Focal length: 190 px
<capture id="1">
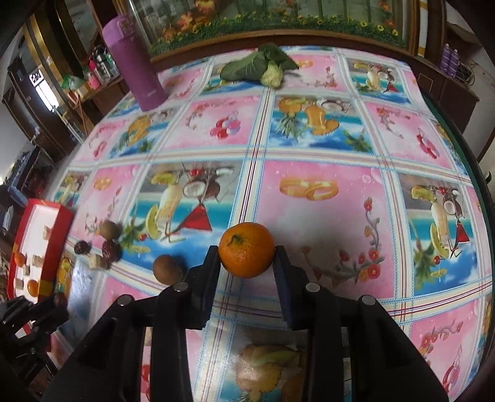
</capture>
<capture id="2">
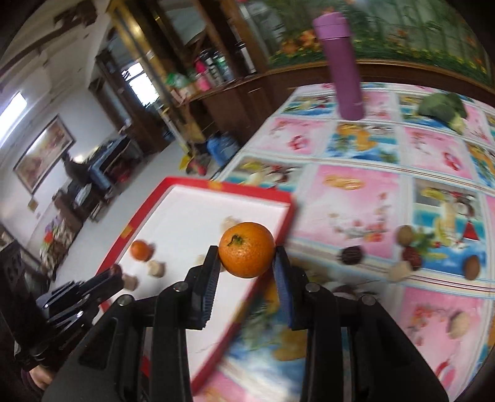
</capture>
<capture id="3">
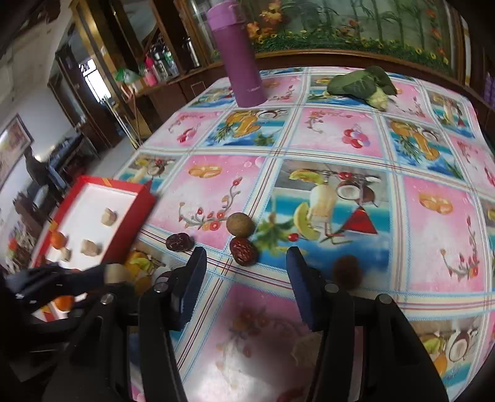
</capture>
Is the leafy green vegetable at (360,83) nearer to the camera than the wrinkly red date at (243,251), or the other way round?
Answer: The wrinkly red date
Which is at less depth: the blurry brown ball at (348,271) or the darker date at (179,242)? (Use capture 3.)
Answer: The blurry brown ball
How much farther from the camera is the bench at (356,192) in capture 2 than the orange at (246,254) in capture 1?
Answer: 0.106 m
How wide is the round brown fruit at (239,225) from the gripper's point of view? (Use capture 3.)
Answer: 0.025 m
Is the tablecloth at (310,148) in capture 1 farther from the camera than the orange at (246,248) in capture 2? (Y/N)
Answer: Y
